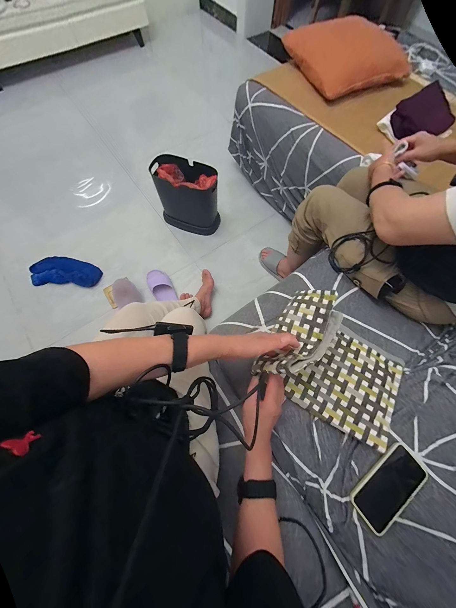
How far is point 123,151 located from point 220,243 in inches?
40.49

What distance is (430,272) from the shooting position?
0.481 meters

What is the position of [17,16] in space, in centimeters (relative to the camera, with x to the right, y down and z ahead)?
(-131.0, -179.1, 134.2)

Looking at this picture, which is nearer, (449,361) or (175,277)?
(449,361)

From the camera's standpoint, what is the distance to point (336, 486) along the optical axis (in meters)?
0.436

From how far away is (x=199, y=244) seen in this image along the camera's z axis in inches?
45.95

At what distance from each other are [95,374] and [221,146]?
1633 mm

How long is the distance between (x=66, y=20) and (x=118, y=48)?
1.401 ft

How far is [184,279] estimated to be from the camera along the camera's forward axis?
3.505 feet

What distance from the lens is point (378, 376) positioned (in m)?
0.479

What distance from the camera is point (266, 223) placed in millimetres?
1234

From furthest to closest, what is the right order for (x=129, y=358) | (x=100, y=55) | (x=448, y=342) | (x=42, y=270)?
1. (x=100, y=55)
2. (x=42, y=270)
3. (x=448, y=342)
4. (x=129, y=358)

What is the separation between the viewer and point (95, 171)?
4.942ft

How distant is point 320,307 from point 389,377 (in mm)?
238

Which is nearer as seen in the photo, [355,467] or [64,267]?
[355,467]

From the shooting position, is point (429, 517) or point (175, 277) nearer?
point (429, 517)

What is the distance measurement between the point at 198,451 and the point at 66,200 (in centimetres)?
189.6

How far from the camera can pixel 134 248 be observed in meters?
1.163

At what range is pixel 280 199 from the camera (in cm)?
113.7

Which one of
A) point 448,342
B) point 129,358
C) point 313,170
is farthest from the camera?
point 313,170

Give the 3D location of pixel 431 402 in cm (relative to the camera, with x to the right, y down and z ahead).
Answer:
(47.3, 22.9, 50.0)

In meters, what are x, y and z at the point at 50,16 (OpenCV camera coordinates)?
(-1.186, -1.920, 1.439)

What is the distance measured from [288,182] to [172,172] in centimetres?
54.7
